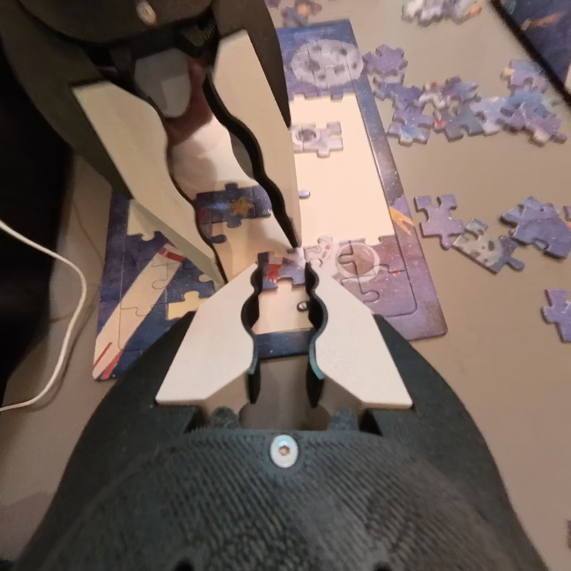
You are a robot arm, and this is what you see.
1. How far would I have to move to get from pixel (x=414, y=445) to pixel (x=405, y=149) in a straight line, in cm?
20.3 centimeters
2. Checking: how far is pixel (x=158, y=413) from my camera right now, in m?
0.060 meters
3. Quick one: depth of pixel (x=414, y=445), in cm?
5.4 centimeters
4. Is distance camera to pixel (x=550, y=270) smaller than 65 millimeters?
no
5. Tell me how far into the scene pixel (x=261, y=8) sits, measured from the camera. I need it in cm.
10.3 centimeters
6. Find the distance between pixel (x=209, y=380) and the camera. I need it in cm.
6.8 centimeters
